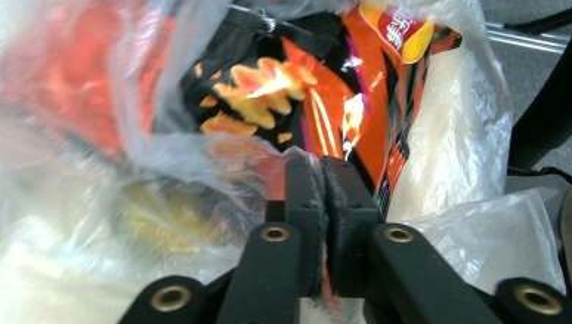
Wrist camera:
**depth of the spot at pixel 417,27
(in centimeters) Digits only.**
15.1

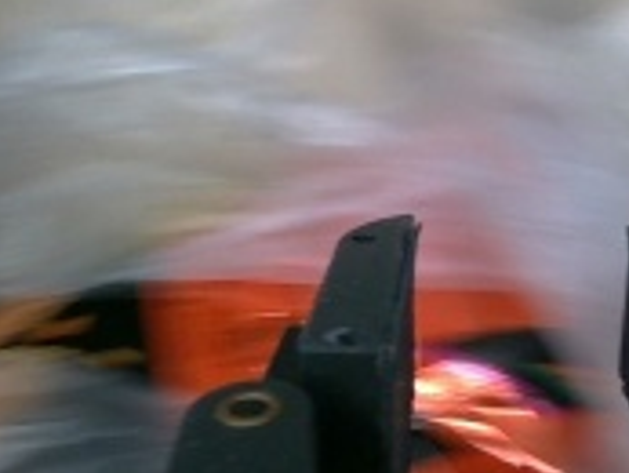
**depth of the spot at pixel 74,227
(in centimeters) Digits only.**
25.3

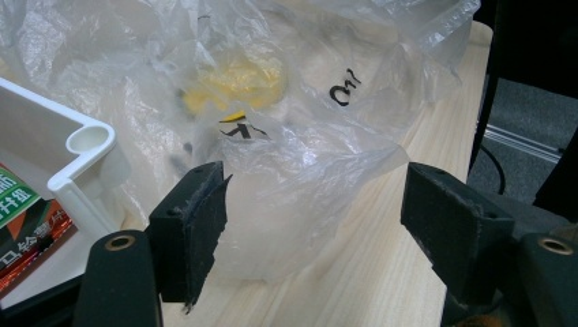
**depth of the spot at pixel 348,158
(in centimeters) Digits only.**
15.7

